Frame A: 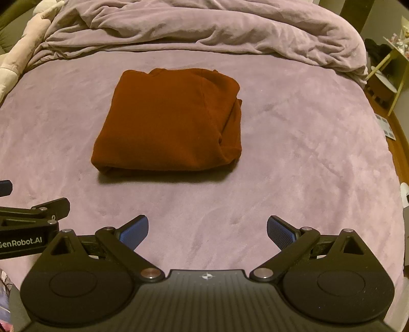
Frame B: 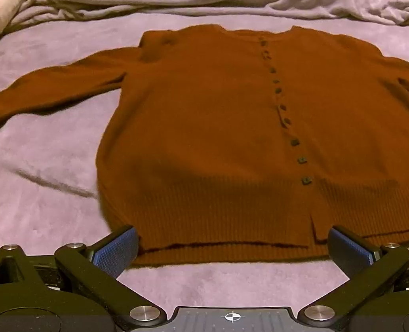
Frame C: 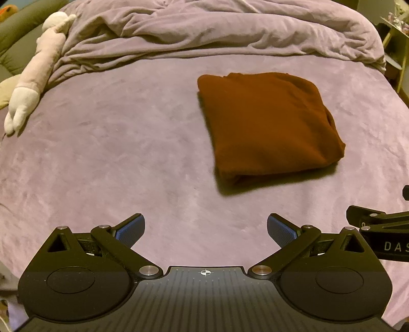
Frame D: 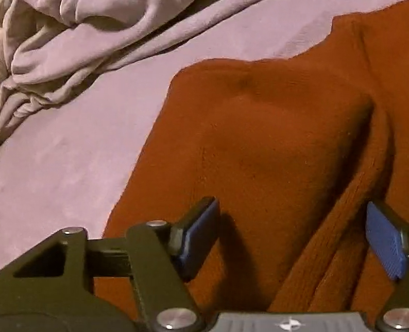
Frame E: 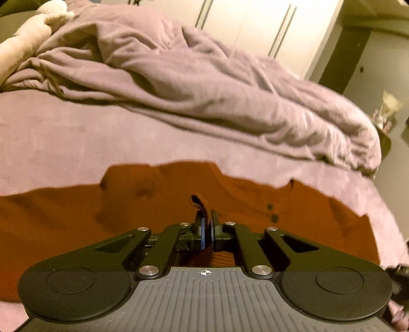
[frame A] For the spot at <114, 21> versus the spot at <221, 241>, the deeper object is the spot at <114, 21>.
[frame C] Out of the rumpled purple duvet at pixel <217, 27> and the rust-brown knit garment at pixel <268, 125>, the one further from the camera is the rumpled purple duvet.
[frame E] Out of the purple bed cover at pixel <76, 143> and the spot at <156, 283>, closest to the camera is the spot at <156, 283>.
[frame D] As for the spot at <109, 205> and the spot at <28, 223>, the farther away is the spot at <28, 223>.
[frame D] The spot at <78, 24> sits 0.611 m from the camera.
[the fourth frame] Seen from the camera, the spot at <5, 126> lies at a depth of 0.840 m.
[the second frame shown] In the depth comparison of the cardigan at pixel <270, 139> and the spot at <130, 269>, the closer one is the spot at <130, 269>.
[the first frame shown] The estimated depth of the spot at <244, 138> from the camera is 0.336 m.
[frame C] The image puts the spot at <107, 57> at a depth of 0.525 m.
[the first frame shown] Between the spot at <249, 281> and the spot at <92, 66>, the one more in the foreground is the spot at <249, 281>.
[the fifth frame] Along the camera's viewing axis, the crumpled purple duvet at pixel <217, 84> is 0.415 m out.
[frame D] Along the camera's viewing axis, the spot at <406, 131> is 0.144 m out.
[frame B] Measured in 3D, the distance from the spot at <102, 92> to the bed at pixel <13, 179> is 0.206 m.
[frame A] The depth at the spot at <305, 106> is 0.387 m.
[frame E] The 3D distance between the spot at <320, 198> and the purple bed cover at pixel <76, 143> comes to 0.473 m.
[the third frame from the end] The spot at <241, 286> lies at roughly 0.054 m from the camera.
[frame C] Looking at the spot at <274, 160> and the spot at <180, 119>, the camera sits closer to the spot at <274, 160>.
